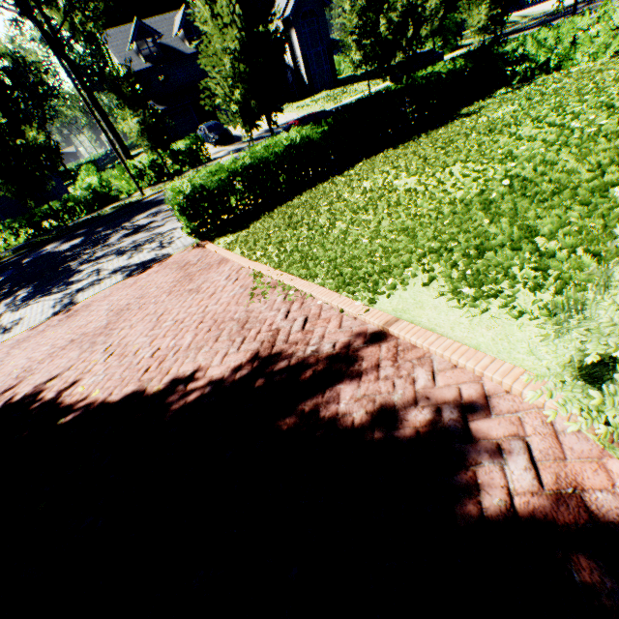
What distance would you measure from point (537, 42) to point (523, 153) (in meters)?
10.6

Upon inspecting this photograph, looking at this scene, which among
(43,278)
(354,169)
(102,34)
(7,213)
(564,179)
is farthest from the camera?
(7,213)

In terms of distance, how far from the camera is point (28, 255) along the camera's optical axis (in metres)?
16.9

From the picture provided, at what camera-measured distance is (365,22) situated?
12.9 meters

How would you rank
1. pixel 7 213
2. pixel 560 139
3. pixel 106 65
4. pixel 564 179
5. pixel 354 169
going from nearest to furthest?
pixel 564 179, pixel 560 139, pixel 354 169, pixel 7 213, pixel 106 65

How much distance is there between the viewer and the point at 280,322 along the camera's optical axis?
415 centimetres

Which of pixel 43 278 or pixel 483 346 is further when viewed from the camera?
pixel 43 278

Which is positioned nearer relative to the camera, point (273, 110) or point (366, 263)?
point (366, 263)

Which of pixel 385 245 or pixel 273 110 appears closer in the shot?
pixel 385 245

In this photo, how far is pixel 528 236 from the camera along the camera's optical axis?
2881 millimetres

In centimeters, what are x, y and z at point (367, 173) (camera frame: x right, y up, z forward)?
(172, 405, 923)

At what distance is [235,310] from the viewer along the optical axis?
4926mm

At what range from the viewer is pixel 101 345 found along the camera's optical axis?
582 cm

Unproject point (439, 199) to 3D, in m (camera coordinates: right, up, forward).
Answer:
(2.31, 1.95, 5.49)

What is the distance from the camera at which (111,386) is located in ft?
14.4

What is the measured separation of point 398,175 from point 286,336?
5935 mm

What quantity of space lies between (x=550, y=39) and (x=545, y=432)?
15866 millimetres

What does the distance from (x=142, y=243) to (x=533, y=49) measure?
658 inches

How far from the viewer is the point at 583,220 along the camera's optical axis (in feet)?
9.44

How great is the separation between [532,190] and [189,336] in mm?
4908

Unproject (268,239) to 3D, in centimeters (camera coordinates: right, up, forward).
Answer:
(-97, 166, 733)

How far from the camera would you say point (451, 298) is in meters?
3.29

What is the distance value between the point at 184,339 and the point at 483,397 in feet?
13.3
